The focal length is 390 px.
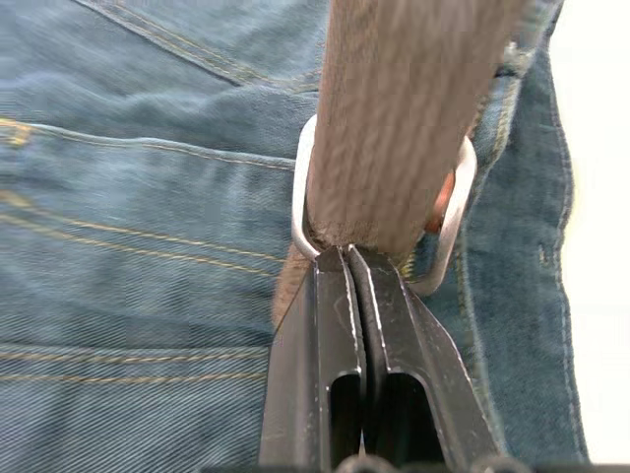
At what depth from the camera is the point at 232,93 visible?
161 millimetres

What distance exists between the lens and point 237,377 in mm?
110

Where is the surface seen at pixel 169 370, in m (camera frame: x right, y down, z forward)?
(-0.041, 0.038, 0.108)

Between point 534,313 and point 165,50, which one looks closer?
point 534,313

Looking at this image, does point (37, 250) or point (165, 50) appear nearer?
point (37, 250)

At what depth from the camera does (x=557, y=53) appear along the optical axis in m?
0.20

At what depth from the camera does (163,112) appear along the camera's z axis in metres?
0.15

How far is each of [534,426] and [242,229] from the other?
10.6 cm

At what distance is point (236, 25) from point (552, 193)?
159 mm

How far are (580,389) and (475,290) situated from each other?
43 mm

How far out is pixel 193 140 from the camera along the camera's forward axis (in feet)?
0.47

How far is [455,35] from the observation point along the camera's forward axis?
0.209ft

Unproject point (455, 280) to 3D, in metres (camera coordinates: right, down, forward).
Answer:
(0.046, 0.015, 0.126)

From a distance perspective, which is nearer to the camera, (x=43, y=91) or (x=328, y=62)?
(x=328, y=62)

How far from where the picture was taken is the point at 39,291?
0.12 metres

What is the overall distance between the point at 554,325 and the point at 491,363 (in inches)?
1.17

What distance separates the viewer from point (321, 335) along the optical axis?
6.2 centimetres

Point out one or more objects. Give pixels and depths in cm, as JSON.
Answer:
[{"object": "buckle", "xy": [448, 222], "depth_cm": 9.6}]
